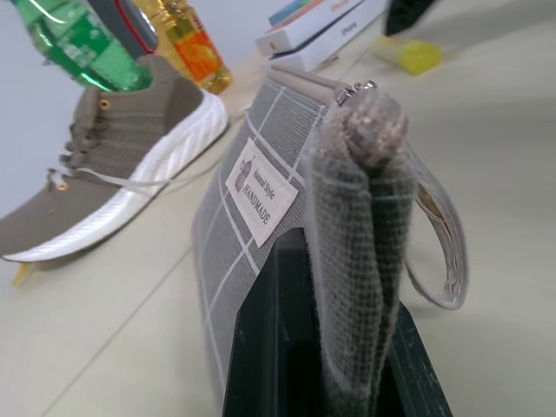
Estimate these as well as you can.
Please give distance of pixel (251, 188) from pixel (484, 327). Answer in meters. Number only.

0.09

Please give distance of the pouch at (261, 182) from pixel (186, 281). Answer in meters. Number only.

0.11

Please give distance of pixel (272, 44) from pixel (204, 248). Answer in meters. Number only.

0.37

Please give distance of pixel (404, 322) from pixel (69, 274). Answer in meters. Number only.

0.32

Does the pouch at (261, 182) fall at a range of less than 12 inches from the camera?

Yes.

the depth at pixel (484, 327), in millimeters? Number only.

105

